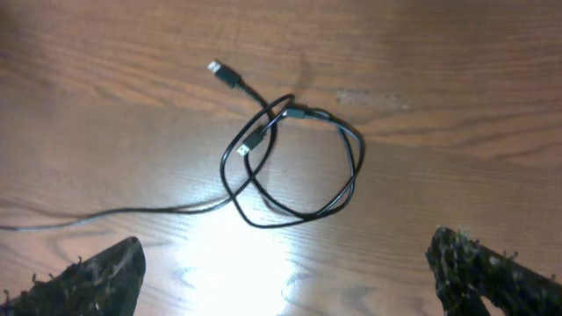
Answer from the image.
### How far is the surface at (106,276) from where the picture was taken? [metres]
Around 0.075 metres.

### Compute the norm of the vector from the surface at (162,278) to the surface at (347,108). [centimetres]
Somewhere around 33.4 centimetres.

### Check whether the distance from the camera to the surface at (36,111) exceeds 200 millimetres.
yes

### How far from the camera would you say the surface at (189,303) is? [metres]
Somewhere near 0.391 metres.

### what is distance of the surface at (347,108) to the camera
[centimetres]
I'd say 33.1 centimetres.

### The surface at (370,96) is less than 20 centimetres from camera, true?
no

